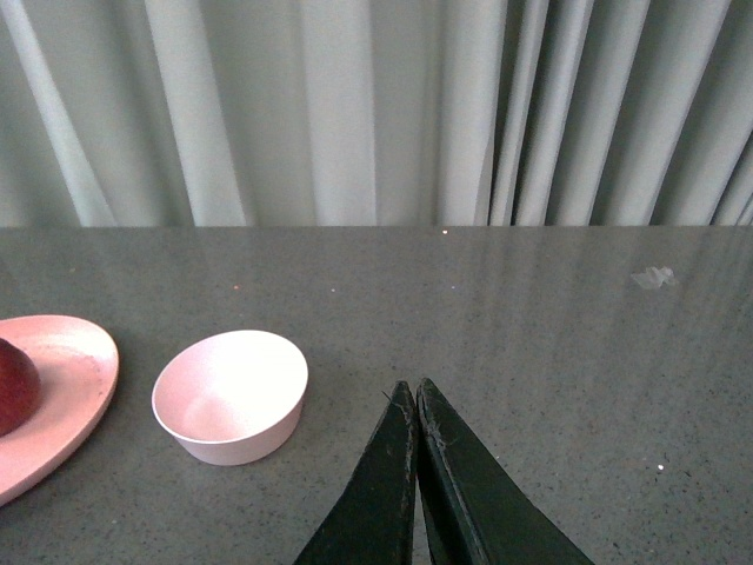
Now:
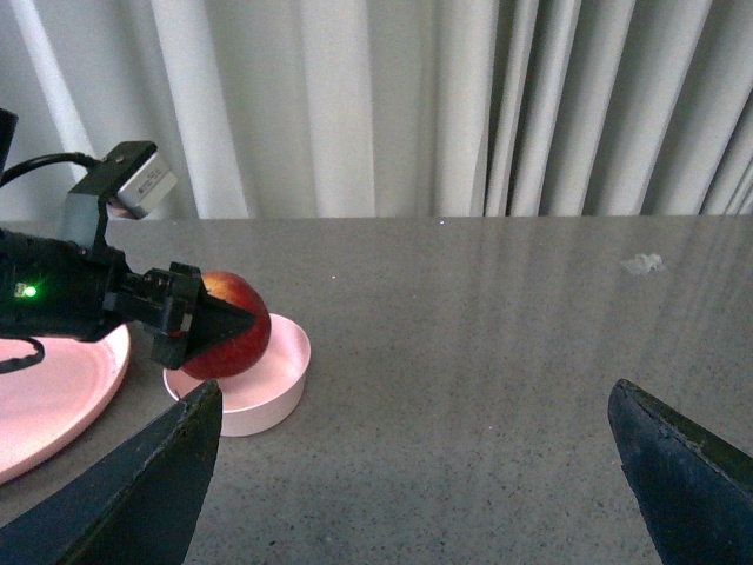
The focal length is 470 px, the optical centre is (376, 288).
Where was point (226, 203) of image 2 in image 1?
[223, 210]
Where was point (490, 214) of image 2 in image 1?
[494, 224]
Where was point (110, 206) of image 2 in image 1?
moved
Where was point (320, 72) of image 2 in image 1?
[320, 76]
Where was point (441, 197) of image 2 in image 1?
[445, 205]
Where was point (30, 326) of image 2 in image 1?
moved
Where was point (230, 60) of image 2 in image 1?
[226, 63]
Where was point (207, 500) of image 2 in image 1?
[196, 538]
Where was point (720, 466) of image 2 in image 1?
on the gripper
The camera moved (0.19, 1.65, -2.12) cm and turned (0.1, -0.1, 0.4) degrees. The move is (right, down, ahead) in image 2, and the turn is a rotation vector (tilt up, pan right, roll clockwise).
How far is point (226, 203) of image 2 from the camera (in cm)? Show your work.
In image 1: (223, 210)
Lens distortion: small
Corrected for the turn = (223, 210) rotated by (-0.1, 0.1, -0.4) degrees = (223, 212)
Disparity in y = 212 − 203 = 9 px, too small to triangulate
Depth by eye ≈ 70.9 cm
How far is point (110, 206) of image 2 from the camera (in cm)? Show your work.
In image 1: it moved, so can't triangulate
Depth by eye ≈ 28.7 cm
